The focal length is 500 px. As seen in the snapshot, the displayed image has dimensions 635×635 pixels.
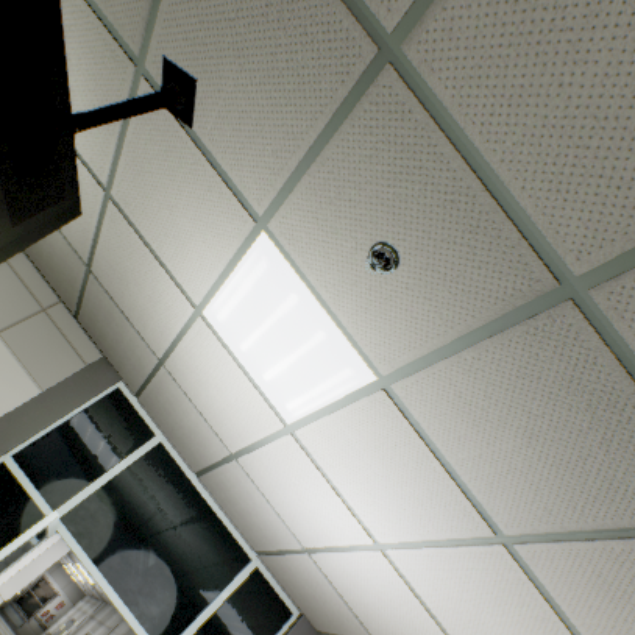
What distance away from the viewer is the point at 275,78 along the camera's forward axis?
2.14 meters

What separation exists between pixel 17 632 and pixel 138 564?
79.1 ft

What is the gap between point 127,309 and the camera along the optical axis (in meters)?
3.99

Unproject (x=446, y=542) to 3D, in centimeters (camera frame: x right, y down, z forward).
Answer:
(73, 130, 283)

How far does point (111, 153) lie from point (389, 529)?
9.59 ft

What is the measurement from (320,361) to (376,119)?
1.27 meters

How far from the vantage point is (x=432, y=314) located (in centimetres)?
218

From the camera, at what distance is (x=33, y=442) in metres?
4.20

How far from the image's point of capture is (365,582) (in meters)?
3.62

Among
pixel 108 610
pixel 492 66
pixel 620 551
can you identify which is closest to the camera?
pixel 492 66

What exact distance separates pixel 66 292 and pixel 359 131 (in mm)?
3720

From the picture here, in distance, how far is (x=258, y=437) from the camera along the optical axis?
3.61 meters

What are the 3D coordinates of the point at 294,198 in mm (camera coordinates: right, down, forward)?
(-121, -526, 2364)

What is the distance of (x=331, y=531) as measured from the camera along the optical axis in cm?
358

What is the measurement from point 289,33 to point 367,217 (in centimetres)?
74

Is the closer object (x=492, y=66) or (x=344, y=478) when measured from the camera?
(x=492, y=66)

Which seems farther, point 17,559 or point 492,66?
point 17,559

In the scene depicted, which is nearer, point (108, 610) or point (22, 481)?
point (22, 481)

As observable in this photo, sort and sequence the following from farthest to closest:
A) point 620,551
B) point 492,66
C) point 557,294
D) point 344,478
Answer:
1. point 344,478
2. point 620,551
3. point 557,294
4. point 492,66

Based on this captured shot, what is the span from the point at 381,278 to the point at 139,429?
11.4ft

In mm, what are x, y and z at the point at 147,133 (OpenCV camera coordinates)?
(-948, -997, 2795)

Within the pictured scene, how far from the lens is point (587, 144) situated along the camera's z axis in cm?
161

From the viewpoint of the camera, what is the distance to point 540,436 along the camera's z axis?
6.98ft
